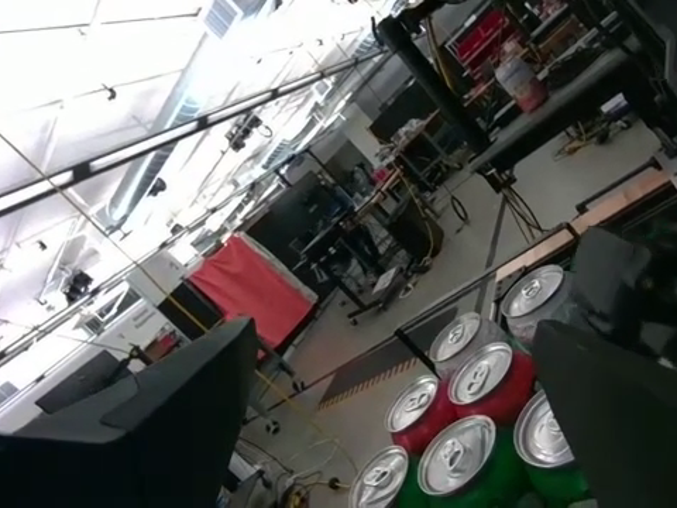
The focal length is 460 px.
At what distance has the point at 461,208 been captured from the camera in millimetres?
4803

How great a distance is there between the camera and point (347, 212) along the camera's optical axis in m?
4.408

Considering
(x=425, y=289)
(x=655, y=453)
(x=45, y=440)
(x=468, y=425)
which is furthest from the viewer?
(x=425, y=289)

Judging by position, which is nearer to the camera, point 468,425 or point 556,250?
point 468,425

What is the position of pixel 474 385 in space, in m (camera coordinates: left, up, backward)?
(-0.089, -0.087, -0.296)

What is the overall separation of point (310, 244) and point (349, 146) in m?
1.140

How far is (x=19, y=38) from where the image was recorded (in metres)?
2.741

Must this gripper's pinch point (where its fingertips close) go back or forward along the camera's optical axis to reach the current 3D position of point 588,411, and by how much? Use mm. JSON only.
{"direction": "back", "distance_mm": 26}

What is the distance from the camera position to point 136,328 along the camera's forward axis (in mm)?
4518

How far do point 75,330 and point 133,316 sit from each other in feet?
1.691

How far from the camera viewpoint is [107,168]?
10.333 ft

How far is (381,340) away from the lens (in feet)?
12.080

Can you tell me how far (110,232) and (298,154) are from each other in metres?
1.956

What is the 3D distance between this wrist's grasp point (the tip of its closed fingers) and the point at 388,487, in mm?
209

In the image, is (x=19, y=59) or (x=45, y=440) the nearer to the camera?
(x=45, y=440)

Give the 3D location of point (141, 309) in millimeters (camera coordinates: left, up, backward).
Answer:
(1930, -548, -4539)

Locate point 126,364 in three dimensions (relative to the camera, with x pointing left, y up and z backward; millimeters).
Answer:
(1470, -768, -3199)

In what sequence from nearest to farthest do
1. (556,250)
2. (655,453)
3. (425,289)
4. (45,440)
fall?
(45,440) → (655,453) → (556,250) → (425,289)

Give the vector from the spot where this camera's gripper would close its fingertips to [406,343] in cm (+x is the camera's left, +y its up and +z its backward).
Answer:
(-5.8, -7.4, -37.0)

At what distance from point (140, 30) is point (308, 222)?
2063 mm

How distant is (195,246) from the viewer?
4.591m

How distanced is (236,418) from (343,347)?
4302 millimetres

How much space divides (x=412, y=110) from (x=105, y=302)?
357.8 cm

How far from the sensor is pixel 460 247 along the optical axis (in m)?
3.960

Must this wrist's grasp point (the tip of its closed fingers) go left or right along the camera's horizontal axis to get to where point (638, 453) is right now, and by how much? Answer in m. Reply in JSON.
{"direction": "right", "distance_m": 0.034}

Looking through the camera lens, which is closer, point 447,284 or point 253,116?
point 447,284

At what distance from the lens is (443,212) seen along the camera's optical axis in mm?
4919
